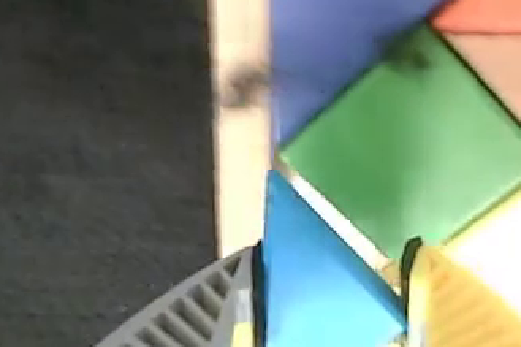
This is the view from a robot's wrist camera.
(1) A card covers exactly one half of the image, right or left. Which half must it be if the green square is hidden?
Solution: right
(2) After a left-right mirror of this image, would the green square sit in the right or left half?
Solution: left
